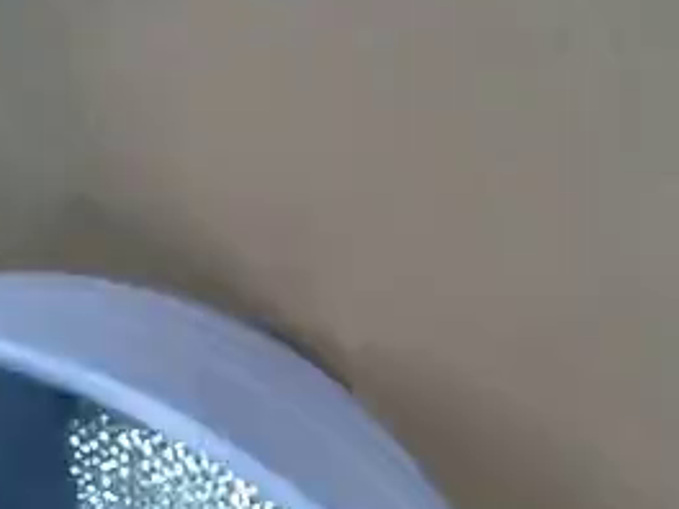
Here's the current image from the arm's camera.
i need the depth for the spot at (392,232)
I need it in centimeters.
14.7 centimeters
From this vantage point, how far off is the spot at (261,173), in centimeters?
15.1 centimeters
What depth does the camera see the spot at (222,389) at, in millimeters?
109 millimeters
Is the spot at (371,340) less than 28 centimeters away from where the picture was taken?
Yes
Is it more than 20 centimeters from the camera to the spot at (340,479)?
No
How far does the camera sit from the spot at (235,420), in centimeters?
10.6 centimeters
